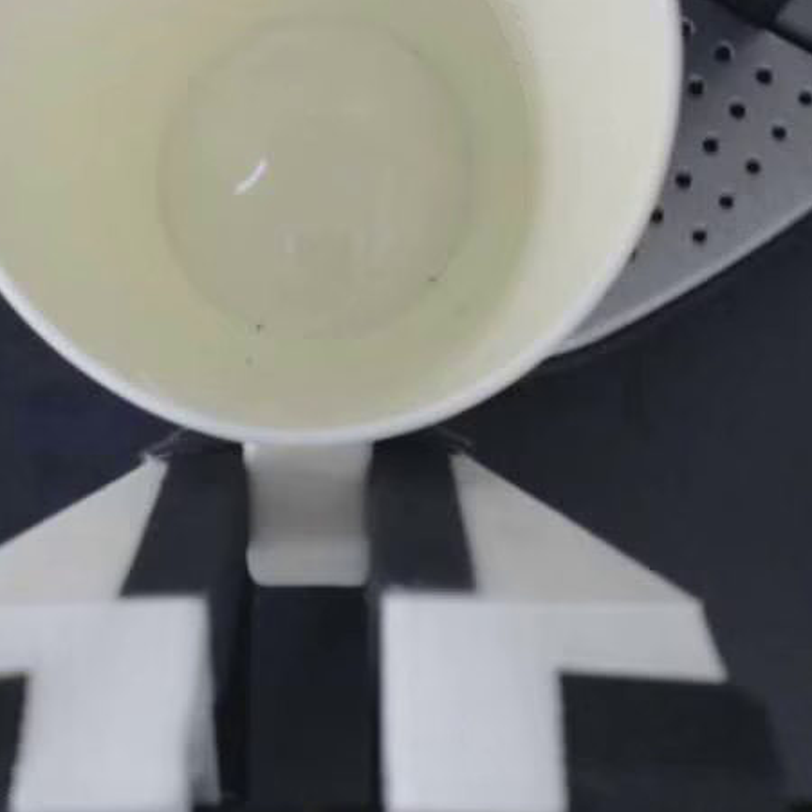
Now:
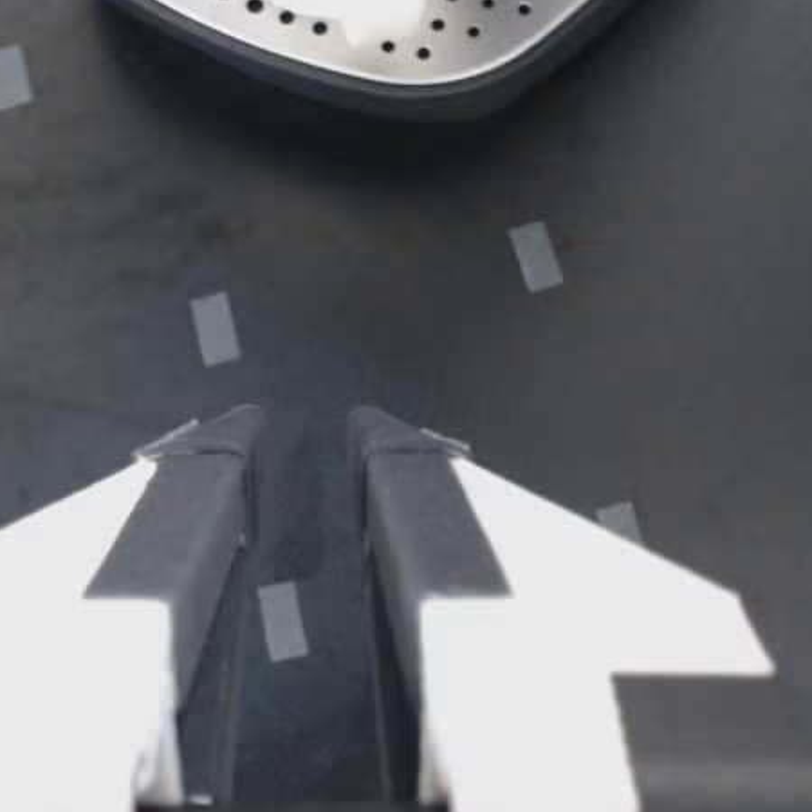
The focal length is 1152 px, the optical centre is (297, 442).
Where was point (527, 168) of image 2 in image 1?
[561, 438]
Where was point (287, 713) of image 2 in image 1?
out of view
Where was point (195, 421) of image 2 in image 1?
hidden
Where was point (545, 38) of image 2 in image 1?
[617, 333]
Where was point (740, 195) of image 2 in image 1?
[809, 538]
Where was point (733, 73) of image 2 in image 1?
out of view
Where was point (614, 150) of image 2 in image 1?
[673, 441]
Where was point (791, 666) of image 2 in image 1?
out of view
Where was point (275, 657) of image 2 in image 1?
out of view
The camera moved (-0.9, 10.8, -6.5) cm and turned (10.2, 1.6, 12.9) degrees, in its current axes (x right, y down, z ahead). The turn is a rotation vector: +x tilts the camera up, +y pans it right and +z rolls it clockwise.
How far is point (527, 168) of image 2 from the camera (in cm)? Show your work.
Same point in image 1: (561, 438)
Lens distortion: small
With the camera's turn undone = (561, 438) rotated by (-10.2, -1.6, -12.9) degrees = (546, 587)
Disparity in y = 587 − 168 = 419 px
Pixels from centre = 587 − 442 = 145 px
Depth = (focal length × move down − pixels from centre × move ahead) / disparity = (1152 × 10.8 − 145 × (-6.5)) / 419 = (12441.6 − (-942.5)) / 419 = 13384.1 / 419 = 31.9 cm
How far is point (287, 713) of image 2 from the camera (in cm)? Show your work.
Same point in image 1: out of view, so can't triangulate
Estimated depth ≈ 28.8 cm
